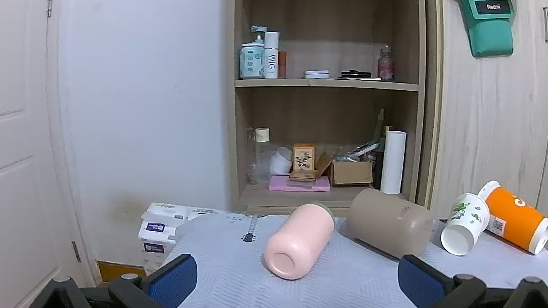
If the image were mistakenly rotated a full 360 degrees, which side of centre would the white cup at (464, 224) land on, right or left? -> Right.
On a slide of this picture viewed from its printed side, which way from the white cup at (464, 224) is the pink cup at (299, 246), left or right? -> Left.
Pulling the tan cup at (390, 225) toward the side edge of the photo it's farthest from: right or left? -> Left.
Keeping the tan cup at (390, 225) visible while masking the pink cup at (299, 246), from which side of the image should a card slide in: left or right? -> Left.
